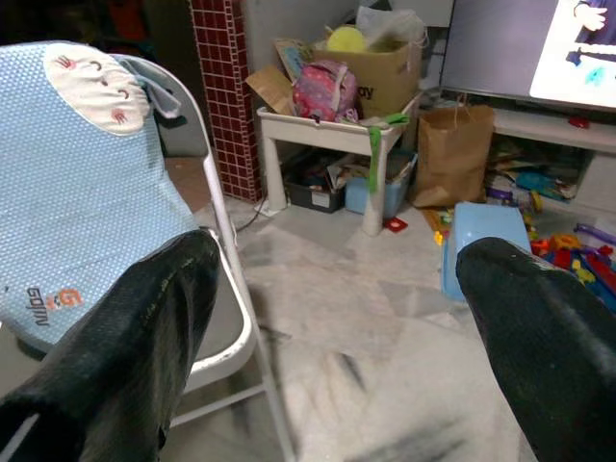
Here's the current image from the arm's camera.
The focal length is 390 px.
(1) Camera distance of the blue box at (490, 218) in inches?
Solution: 46.2 inches
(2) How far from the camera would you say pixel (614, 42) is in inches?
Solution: 51.0 inches
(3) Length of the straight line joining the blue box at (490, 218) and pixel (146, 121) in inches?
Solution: 38.9 inches
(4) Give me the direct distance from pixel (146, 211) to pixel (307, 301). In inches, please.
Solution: 25.8 inches
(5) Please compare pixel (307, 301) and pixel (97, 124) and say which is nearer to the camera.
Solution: pixel (97, 124)
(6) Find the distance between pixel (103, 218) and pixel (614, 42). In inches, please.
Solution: 63.7 inches
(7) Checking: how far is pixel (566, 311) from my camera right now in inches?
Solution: 2.5 inches
